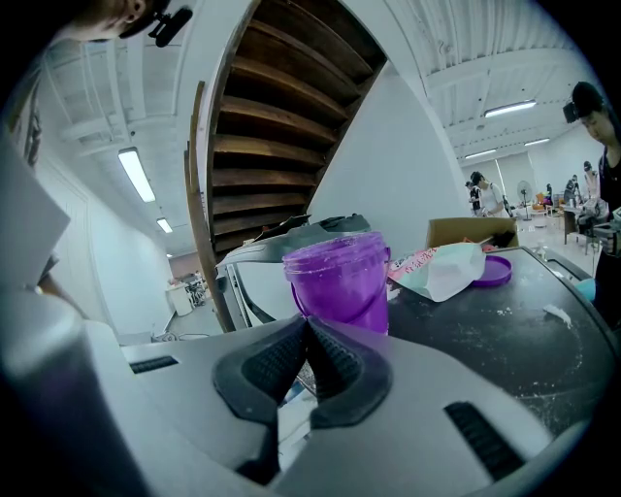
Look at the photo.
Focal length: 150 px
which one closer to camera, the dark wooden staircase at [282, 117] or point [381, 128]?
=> The dark wooden staircase at [282, 117] sits closer.
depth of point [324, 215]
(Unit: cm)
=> 181.6 centimeters or so.
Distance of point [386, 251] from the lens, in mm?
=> Maybe 196 millimeters.
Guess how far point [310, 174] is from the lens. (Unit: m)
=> Estimated at 1.720 meters.
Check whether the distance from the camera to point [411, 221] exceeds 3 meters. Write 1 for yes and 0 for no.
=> 0
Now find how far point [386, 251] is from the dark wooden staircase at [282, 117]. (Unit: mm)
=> 1295 millimeters
